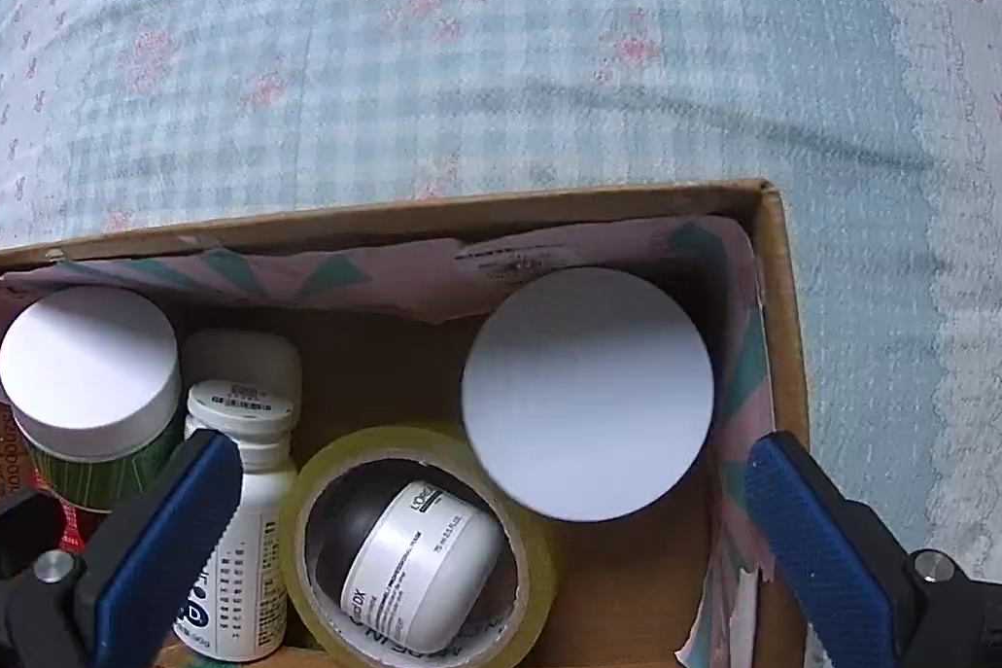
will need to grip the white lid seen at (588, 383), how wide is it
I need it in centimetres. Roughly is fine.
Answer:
7 centimetres or so.
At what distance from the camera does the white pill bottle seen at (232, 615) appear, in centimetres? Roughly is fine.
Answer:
Approximately 17 centimetres.
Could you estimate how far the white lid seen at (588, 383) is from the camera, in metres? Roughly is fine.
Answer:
The camera is 0.16 metres from the white lid seen at (588, 383).
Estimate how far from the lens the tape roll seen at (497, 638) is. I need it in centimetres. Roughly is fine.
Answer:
Estimated at 16 centimetres.
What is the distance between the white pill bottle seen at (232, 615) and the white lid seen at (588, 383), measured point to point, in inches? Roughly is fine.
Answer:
Best guess: 6 inches.
